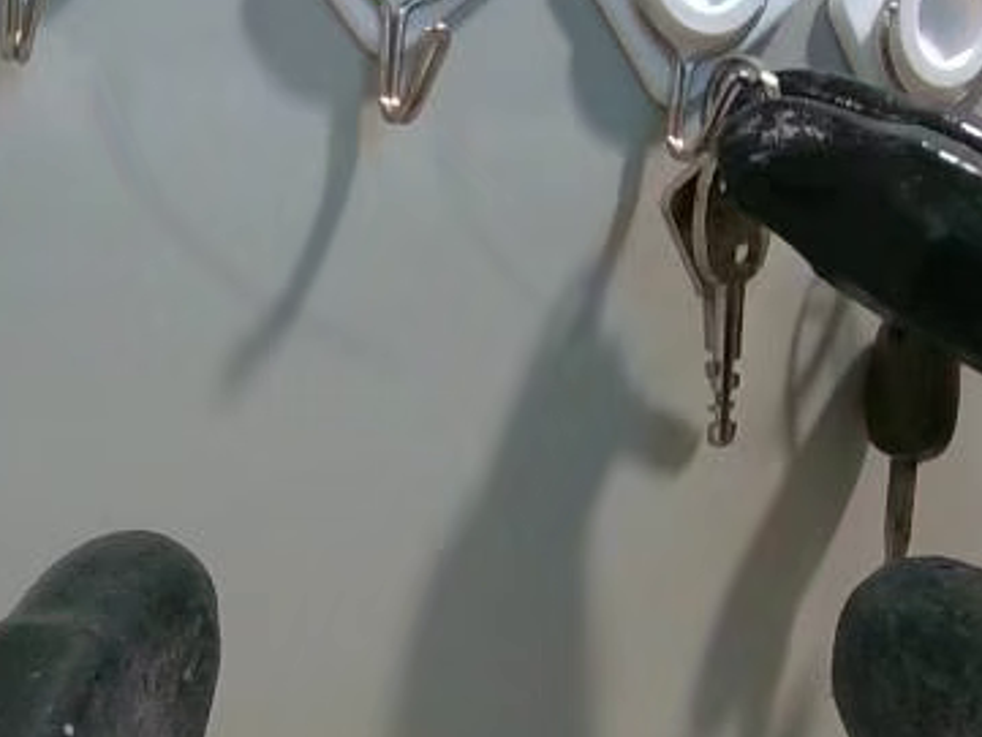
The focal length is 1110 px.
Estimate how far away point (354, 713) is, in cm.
22.3
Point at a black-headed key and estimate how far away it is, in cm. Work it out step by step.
Pixel: (912, 398)
Endpoints: (869, 439), (950, 439)
Apparent size = 950 − 869 = 81 px
Physical size ≈ 1.7 cm
Distance = focal length × physical size ÷ apparent size = 1110 × 1.7 ÷ 81 = 23.3 cm
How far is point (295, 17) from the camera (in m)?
0.19
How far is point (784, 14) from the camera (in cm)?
22.5
